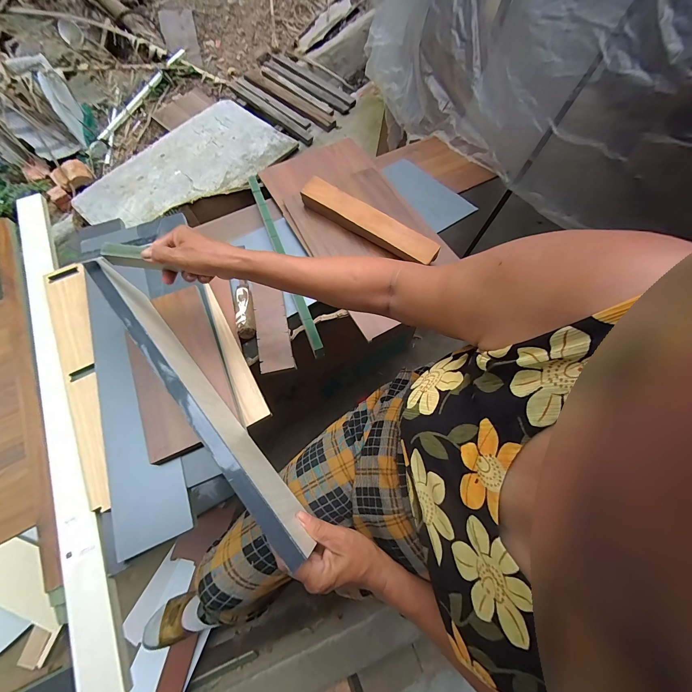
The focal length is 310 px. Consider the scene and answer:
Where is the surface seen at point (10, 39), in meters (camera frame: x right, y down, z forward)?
(-1.528, -1.397, 1.399)

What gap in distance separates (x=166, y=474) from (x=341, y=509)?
0.250 meters

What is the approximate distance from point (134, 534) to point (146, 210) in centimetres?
134.7

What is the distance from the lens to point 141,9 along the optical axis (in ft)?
5.334

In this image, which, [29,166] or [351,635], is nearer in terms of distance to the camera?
[351,635]

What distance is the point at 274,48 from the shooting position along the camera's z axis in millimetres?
1658

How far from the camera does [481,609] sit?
233mm

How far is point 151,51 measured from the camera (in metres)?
1.538

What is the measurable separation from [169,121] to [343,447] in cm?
180.2

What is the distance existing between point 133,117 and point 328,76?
39.32 inches

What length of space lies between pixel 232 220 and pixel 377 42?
789 millimetres

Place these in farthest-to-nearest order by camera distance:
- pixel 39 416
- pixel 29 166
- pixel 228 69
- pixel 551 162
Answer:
1. pixel 228 69
2. pixel 29 166
3. pixel 551 162
4. pixel 39 416

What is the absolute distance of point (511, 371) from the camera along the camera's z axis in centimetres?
22.5

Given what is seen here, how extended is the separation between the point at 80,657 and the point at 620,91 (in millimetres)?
1076

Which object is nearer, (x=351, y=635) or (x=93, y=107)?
(x=351, y=635)

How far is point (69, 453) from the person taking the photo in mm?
461

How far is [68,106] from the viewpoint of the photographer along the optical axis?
1307mm

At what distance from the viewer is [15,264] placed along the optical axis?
60.3 cm

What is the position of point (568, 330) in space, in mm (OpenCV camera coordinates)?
(135, -9, 186)

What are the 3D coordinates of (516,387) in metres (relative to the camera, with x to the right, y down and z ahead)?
(0.124, 0.030, 0.222)

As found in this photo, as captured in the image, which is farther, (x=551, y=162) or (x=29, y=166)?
(x=29, y=166)

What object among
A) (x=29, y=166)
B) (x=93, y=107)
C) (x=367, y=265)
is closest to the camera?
(x=367, y=265)

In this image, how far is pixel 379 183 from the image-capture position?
69.8cm
